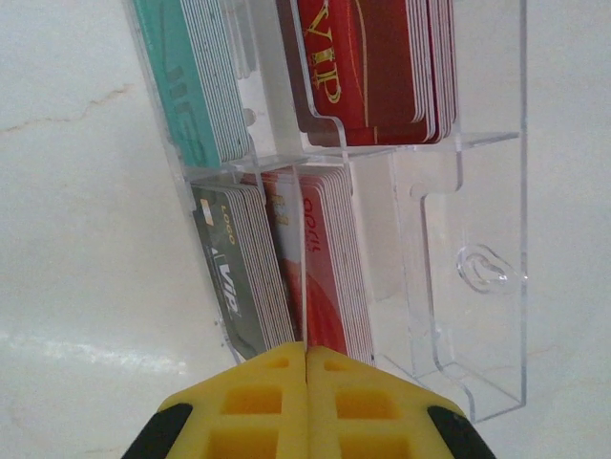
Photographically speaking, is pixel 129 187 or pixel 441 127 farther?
pixel 129 187

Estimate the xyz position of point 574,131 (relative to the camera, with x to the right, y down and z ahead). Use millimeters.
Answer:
(174, -63, 238)

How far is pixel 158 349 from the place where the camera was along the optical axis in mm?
191

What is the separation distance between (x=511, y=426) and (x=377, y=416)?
0.294 meters

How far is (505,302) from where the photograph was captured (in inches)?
10.16

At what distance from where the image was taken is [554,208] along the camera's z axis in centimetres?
25.0

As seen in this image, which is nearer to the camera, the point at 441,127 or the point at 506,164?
the point at 441,127

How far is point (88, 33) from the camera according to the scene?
0.490 ft

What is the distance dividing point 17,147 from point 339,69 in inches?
5.30

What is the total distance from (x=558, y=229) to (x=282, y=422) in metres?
0.268

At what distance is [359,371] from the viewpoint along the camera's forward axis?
0.248ft

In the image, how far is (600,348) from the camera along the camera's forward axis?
30.4 cm

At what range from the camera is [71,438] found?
189mm

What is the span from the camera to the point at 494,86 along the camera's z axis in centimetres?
21.2

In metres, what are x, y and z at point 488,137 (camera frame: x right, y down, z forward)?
(0.107, -0.054, 0.217)

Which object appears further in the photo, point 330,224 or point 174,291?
point 174,291

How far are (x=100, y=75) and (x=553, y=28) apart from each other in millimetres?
241
